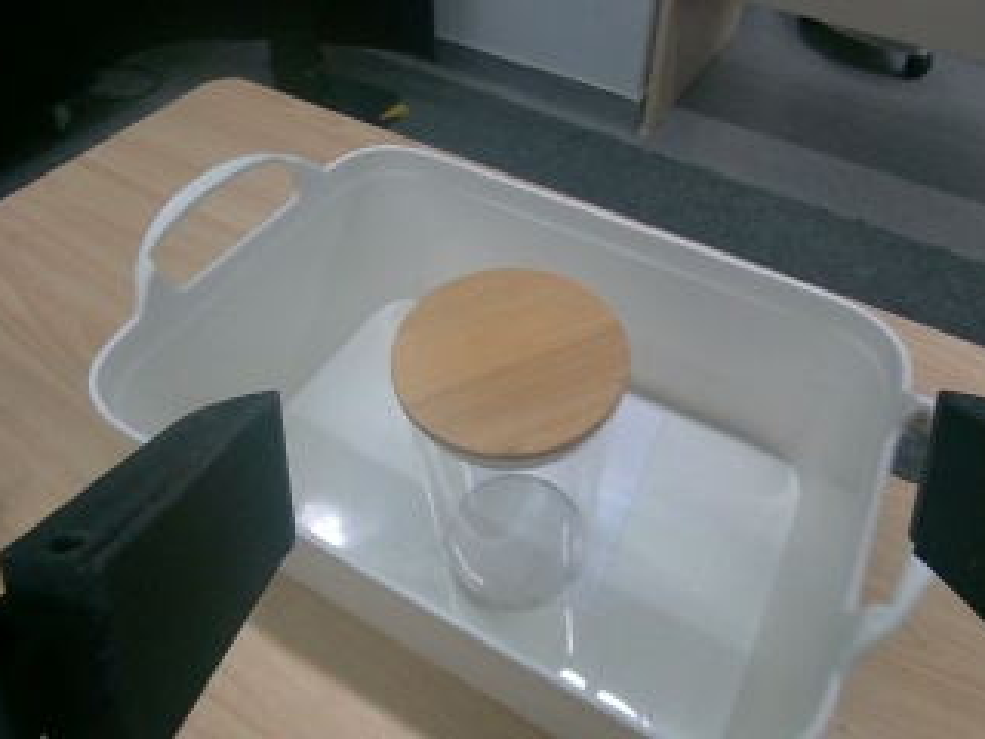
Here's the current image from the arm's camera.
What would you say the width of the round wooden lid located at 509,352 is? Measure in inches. 2.6 inches.
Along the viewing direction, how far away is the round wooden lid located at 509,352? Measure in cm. 18.8 centimetres.
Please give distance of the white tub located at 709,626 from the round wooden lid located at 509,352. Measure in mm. 156 millimetres.
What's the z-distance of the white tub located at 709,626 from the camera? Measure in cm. 27.0 centimetres.
